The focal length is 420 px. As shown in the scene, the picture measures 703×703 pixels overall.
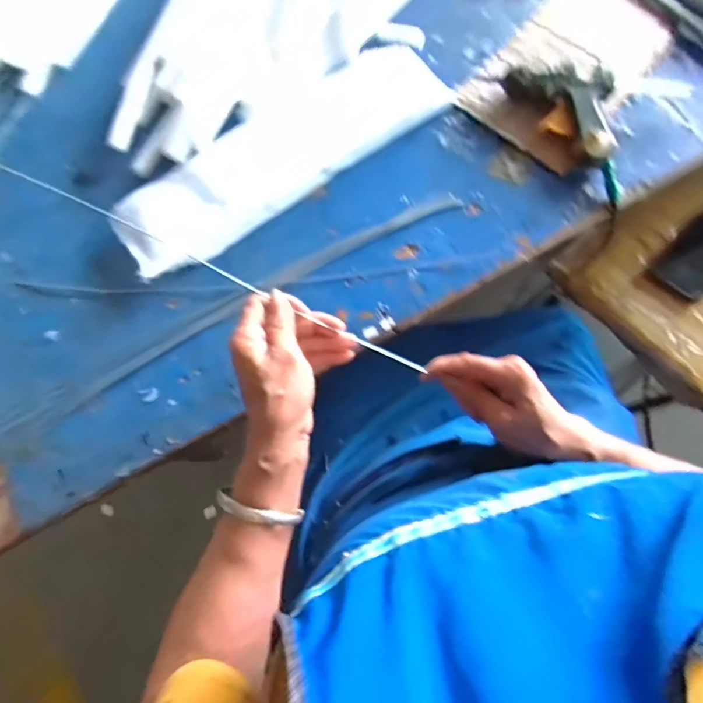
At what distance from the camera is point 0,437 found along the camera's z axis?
0.385 meters

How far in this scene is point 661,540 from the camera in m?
0.196

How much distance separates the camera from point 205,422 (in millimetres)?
384

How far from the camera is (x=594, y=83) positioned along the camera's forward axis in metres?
0.432

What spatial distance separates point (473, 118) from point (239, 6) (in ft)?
0.945

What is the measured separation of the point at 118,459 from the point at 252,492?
0.548 ft

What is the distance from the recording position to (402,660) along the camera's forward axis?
0.166m

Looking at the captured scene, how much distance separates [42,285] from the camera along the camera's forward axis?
0.423 metres

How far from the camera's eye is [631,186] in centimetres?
42.6

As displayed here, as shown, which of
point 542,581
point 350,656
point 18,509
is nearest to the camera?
point 350,656

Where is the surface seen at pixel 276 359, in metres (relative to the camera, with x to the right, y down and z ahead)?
(-0.051, 0.005, 0.285)

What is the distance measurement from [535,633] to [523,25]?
59.4 centimetres

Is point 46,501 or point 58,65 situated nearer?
point 46,501

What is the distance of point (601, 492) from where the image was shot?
0.230 metres

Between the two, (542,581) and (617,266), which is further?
(617,266)

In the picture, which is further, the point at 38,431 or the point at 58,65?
the point at 58,65

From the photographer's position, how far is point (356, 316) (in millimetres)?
401

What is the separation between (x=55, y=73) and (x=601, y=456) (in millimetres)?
683

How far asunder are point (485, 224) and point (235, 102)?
29.2cm

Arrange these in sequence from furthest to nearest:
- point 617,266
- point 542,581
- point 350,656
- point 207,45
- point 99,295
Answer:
point 617,266 → point 207,45 → point 99,295 → point 542,581 → point 350,656

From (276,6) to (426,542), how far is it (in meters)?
0.548

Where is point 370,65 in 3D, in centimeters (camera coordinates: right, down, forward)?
(2.1, -31.7, 46.5)

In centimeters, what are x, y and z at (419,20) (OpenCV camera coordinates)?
(7.9, -37.9, 48.2)
